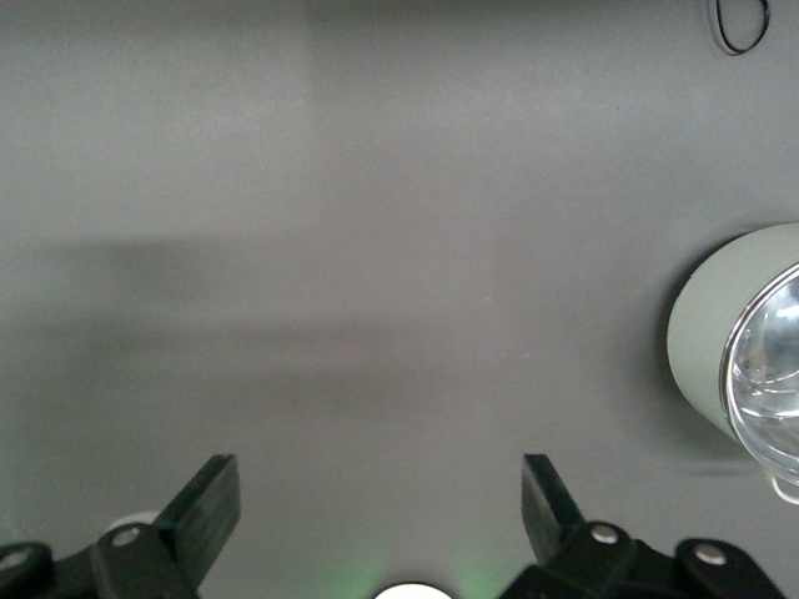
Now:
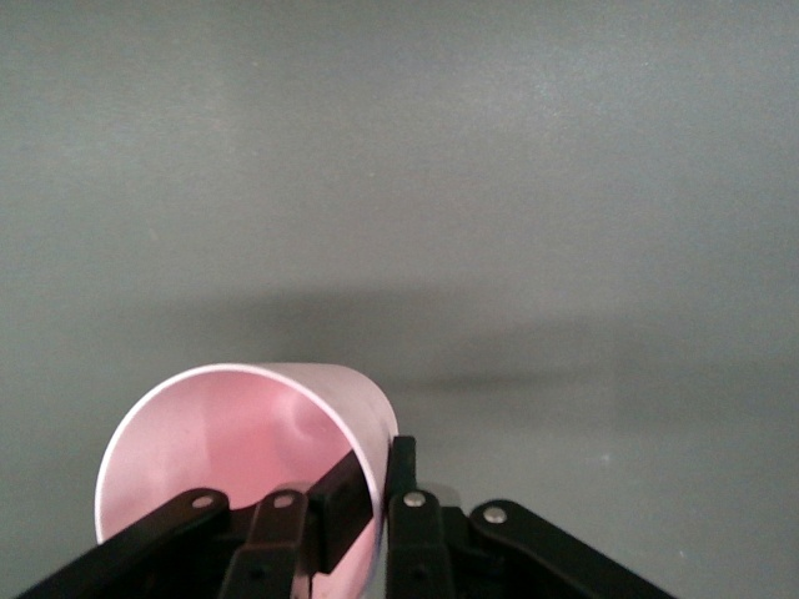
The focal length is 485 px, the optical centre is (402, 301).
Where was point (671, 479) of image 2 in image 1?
[517, 313]
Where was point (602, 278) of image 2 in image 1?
[484, 203]
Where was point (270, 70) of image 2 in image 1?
[329, 89]
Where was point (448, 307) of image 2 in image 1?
[409, 214]
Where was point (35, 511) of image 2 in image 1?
[175, 319]
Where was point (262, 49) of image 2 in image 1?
[327, 79]
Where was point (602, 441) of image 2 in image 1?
[483, 289]
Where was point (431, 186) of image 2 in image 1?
[404, 152]
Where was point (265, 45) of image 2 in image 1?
[328, 77]
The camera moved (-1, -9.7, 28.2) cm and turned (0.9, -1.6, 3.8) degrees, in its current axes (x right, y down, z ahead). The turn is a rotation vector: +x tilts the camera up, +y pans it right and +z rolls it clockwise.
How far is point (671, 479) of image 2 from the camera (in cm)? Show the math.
Same point in image 1: (517, 313)
Lens distortion: small
With the camera's turn undone = (517, 313) rotated by (-0.9, 1.6, -3.8) degrees = (532, 313)
Shift in y = 313 - 479 = -166 px
Pixels from centre = 313 - 301 = 12 px
Depth = (focal length · move down - pixels from centre · move ahead) / shift = (485 · (-9.7) - 12 · 28.2) / (-166) = (-4704.5 - 338.4) / (-166) = -5042.9 / (-166) = 30.4 cm
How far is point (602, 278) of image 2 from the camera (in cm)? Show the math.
Same point in image 1: (484, 203)
Lens distortion: small
With the camera's turn undone = (484, 203) rotated by (-0.9, 1.6, -3.8) degrees = (491, 205)
Shift in x = 491 - 602 = -111 px
Pixels from centre = 491 - 402 = 89 px
Depth = (focal length · move right - pixels from centre · move ahead) / shift = (485 · (-1) - 89 · 28.2) / (-111) = (-485 - 2509.8) / (-111) = -2994.8 / (-111) = 27.0 cm
